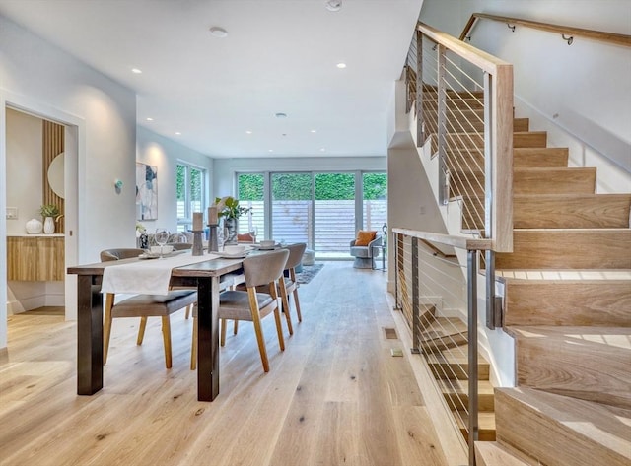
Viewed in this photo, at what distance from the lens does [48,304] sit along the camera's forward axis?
183 inches

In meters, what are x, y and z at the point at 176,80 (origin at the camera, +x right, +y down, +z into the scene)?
(-1.57, -1.73, 4.24)

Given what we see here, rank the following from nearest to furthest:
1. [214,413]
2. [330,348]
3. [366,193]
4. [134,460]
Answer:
[134,460] < [214,413] < [330,348] < [366,193]

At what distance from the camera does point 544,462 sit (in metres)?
1.21

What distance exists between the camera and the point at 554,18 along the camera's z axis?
118 inches

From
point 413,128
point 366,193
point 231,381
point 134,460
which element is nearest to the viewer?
point 134,460

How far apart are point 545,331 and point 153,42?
143 inches

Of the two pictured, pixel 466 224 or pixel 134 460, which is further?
pixel 466 224

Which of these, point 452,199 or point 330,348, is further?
point 330,348

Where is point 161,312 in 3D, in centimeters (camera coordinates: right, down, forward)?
(-101, 52, 245)

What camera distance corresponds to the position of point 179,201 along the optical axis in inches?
332

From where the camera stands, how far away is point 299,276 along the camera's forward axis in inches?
270

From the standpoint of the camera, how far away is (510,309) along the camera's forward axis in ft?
5.32

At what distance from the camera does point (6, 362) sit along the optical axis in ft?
8.89

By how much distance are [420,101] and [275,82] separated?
182 centimetres

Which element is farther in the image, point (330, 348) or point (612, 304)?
point (330, 348)

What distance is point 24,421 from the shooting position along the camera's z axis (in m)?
1.87

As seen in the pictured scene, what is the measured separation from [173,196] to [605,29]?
23.2ft

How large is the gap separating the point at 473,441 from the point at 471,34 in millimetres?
5037

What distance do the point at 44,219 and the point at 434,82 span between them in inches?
210

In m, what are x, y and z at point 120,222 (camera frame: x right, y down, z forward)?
(-2.31, -0.13, 4.45)

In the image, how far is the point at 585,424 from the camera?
1173 millimetres

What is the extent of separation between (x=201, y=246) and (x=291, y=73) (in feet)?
7.65
